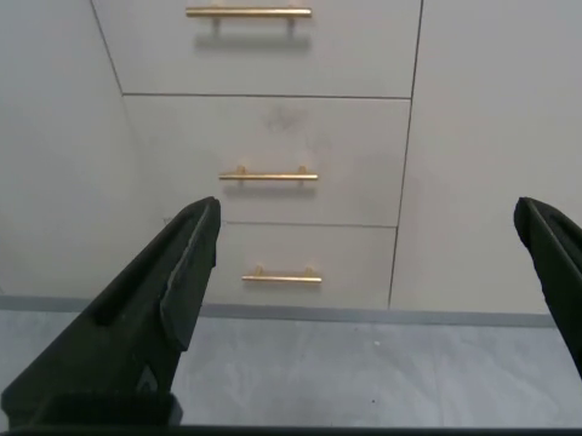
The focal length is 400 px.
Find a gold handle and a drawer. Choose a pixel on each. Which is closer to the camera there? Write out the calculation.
Gold handle: pixel (258, 276), depth ≈ 69.9 cm
Drawer: pixel (341, 52), depth ≈ 47.4 cm
Depths: 47.4 < 69.9
Answer: drawer
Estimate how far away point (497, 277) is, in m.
0.693
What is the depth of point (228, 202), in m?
0.618
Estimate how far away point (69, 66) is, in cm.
50.0
